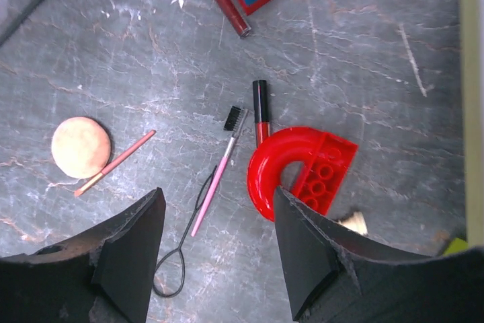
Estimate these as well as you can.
How far should the hand move laterally to line up with the thin brush at (236, 117)? I need it in centimeters. Digits only. Positive means right.
Answer: 1.5
How far forward along the gripper's pointing direction does the thin brush at (236, 117) sit relative to the gripper's fingertips? I need it in centimeters. Digits only.
Answer: 12.5
